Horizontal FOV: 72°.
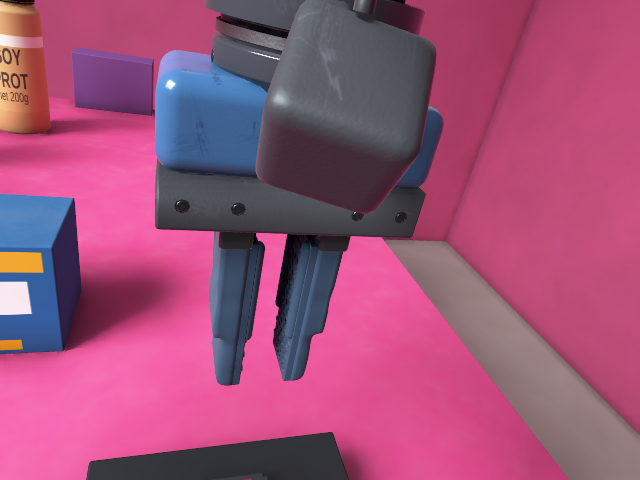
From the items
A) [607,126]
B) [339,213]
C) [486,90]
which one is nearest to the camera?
[339,213]

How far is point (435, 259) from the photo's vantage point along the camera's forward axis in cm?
246.7

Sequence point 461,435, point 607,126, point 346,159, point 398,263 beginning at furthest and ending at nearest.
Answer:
point 607,126, point 398,263, point 461,435, point 346,159

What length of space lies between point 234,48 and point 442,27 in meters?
2.195

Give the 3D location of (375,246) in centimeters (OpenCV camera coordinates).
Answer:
(9.5, 1.1, 75.3)

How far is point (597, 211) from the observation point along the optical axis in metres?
1.754

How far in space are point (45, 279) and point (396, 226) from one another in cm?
35.1

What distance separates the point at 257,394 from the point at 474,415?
0.227 m

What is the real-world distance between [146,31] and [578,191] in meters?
1.862

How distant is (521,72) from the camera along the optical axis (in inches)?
84.90

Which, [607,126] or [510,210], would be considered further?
[510,210]

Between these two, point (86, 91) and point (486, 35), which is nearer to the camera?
point (86, 91)

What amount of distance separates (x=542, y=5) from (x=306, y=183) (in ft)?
8.110

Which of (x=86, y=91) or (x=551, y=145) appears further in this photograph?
(x=551, y=145)

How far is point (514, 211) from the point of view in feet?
7.130

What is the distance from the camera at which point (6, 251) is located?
36.6 cm

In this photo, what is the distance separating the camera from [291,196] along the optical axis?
149 mm

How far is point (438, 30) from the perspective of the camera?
203.2cm

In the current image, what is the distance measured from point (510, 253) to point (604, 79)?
85.1 cm

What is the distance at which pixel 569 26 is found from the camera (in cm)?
190.3

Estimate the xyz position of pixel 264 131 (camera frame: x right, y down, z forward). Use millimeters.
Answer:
(-8, -16, 67)

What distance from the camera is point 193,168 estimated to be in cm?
13.5

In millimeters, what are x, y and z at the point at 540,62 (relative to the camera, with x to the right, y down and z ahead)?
(1023, -824, 2047)
